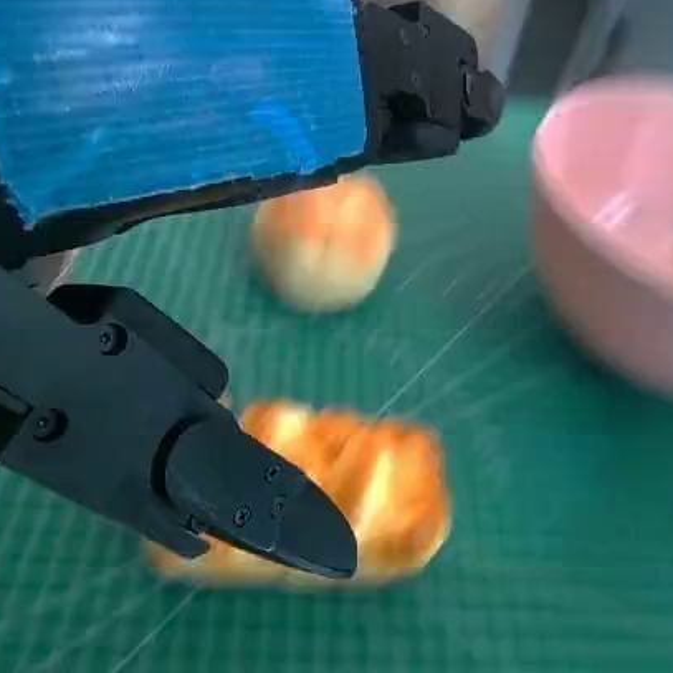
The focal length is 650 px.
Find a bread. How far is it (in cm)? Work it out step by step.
Location: (323, 242)
Edges: (259, 268), (396, 227)
Apparent span = sqrt((396 - 259)^2 + (268 - 227)^2) = 143 px
Real span: about 7.2 cm
Distance = focal length * real span / apparent span = 650 * 7.2 / 143 = 32.7 cm
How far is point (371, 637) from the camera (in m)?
0.226
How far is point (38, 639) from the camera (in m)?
0.211
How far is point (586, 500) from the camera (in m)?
0.275
